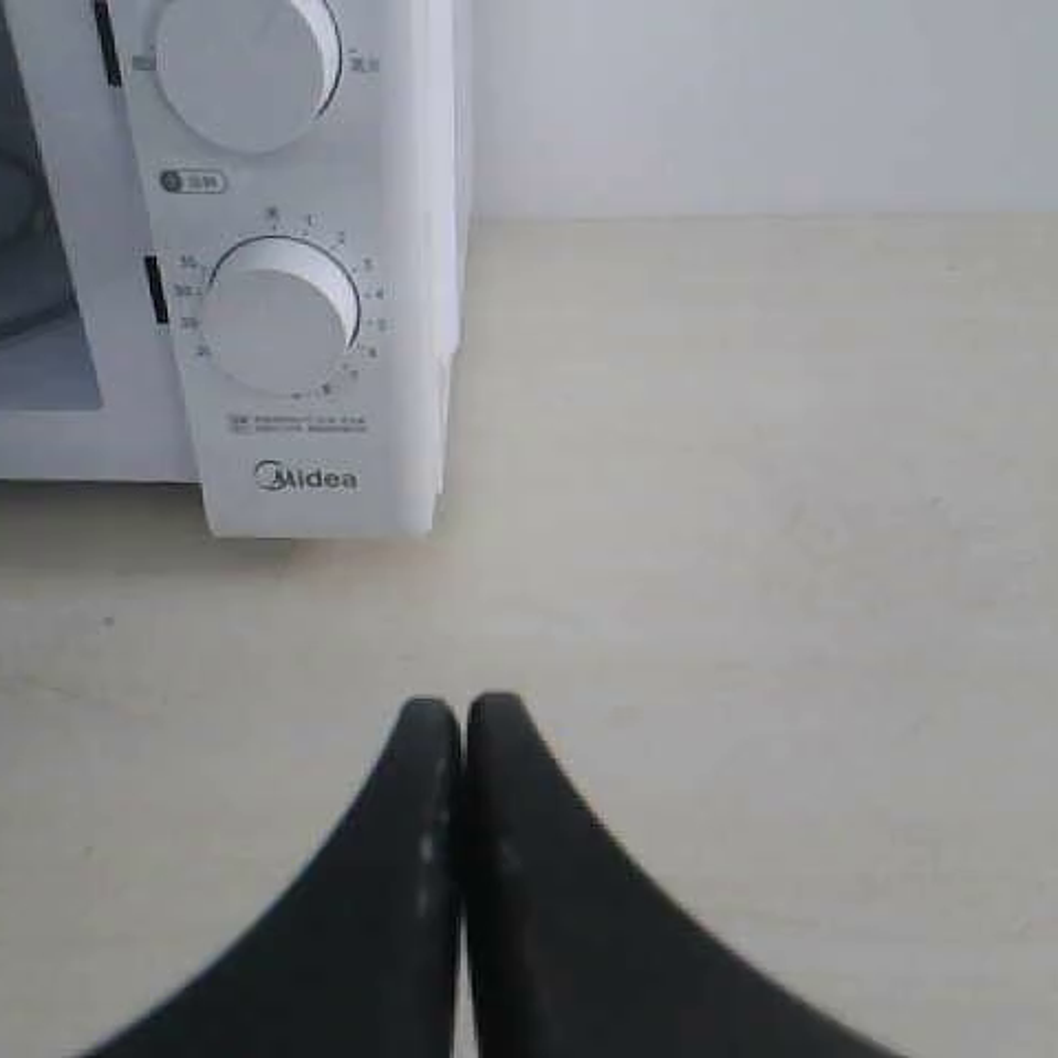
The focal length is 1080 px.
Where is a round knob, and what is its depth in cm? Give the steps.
Pixel: (250, 67)
Edges: (159, 77), (338, 77)
Span in pixels = 338 − 159 = 179 px
True span ≈ 4.5 cm
Depth = focal length × true span ÷ span in pixels = 1080 × 4.5 ÷ 179 = 27.2 cm
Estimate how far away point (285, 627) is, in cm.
38.2
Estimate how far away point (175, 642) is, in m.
0.377
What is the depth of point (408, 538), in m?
0.421
